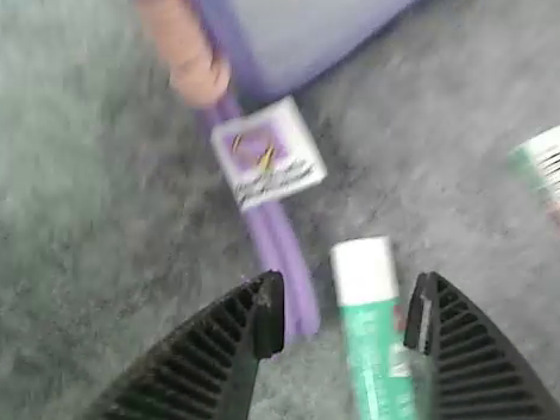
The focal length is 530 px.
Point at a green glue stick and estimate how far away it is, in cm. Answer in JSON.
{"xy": [376, 355], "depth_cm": 17.3}
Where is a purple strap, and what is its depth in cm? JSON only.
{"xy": [276, 250], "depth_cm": 18.9}
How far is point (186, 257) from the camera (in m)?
0.193
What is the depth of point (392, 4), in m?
0.211
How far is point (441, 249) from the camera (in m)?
0.199
